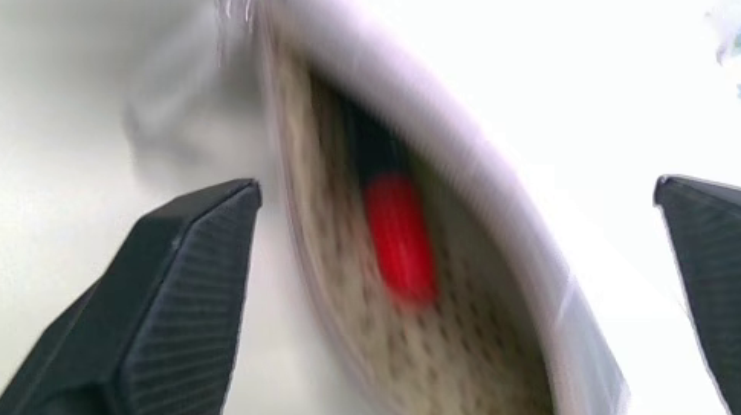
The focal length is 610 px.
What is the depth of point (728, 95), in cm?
56.4
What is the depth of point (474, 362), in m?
0.178
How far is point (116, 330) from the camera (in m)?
0.060
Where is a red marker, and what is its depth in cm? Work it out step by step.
Position in the image: (393, 203)
Opposite edges: (365, 208), (419, 196)
Span in the image = sqrt((419 - 365)**2 + (208 - 196)**2) = 55 px
Real span ~ 1.9 cm
Depth = focal length * real span / span in the image = 610 * 1.9 / 55 = 21.1 cm
